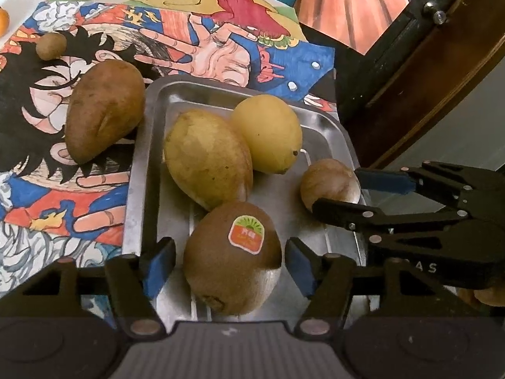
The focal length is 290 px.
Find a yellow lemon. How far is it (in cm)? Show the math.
Location: (266, 133)
Edge pixels: (251, 96), (288, 169)
Apparent size = √((288 − 251)² + (169 − 96)²) = 82 px
True size ≈ 5.9 cm
Depth = focal length × true size / apparent size = 290 × 5.9 / 82 = 20.9 cm
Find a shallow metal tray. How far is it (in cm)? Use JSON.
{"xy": [144, 152], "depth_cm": 18.9}
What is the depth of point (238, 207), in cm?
15.5
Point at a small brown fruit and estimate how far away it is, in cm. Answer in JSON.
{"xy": [51, 45], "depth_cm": 19.9}
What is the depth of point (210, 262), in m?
0.137
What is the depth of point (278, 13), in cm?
45.4
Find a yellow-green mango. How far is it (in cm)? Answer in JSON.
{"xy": [207, 159], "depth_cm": 16.5}
